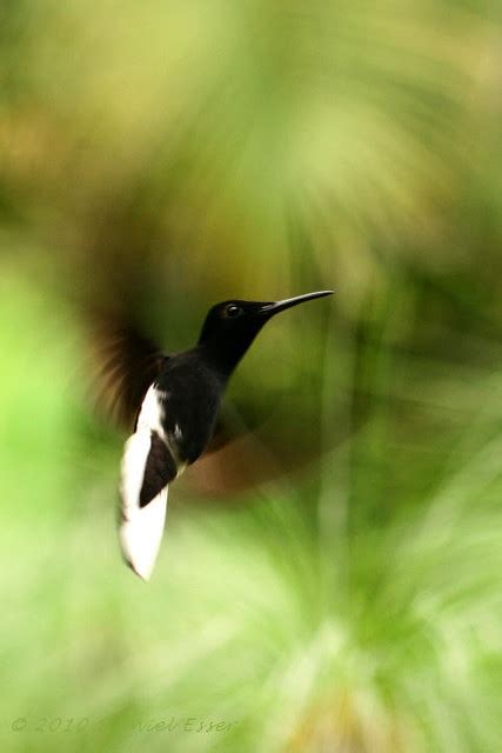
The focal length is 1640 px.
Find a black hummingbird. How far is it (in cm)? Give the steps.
Position in the image: (175, 413)
Edges: (124, 557), (229, 300)
Apparent size = sqrt((229 - 124)^2 + (557 - 300)^2) = 278 px
True size: about 7.5 cm
Depth = focal length * true size / apparent size = 1640 * 7.5 / 278 = 44.2 cm
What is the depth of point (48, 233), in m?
0.475
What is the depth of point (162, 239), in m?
0.475
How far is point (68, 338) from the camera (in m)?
0.457
